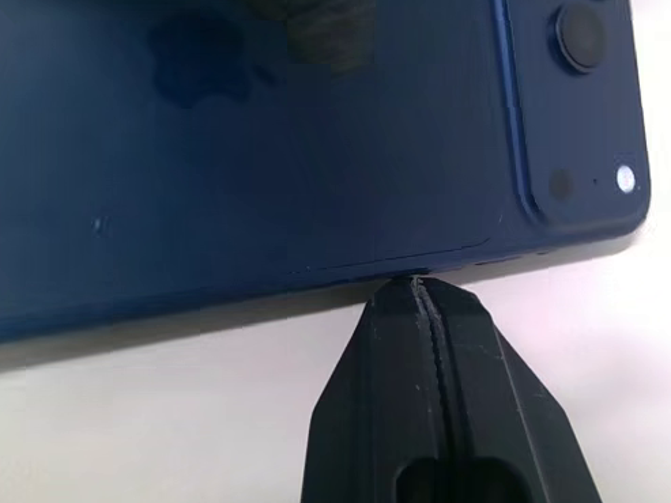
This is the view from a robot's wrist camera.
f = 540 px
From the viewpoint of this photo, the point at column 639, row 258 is 13.7 centimeters away.
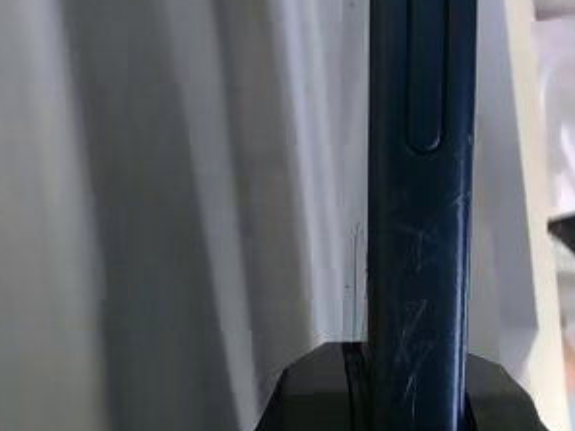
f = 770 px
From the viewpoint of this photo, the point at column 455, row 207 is 6.7 centimeters away.
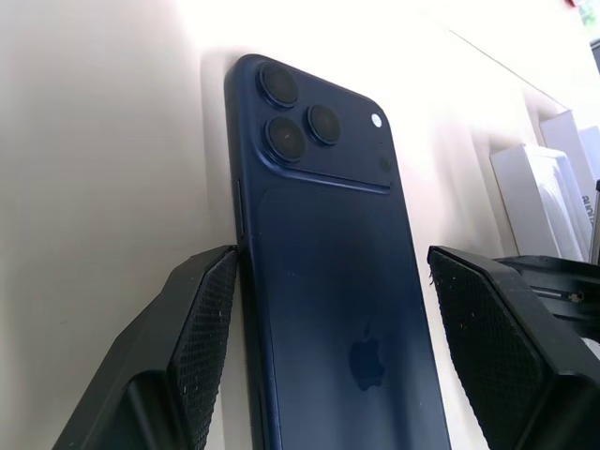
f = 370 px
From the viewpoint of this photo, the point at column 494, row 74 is 28.4 centimeters away.
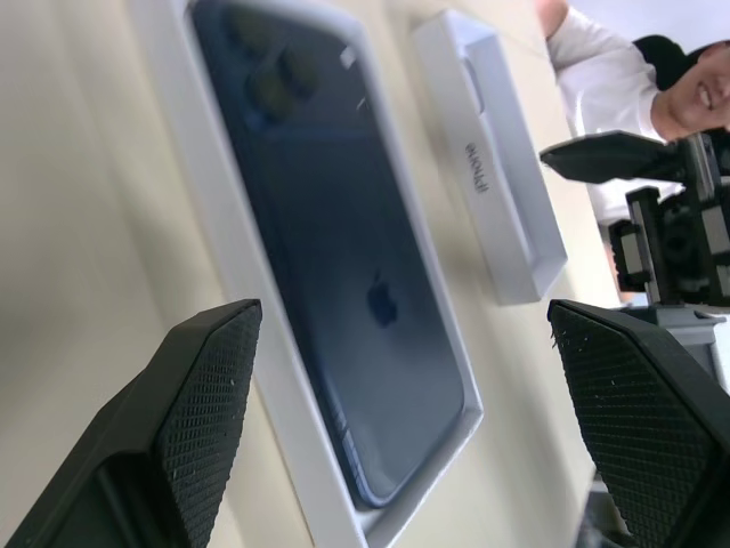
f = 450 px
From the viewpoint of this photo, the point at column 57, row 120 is 10.0 centimeters away.
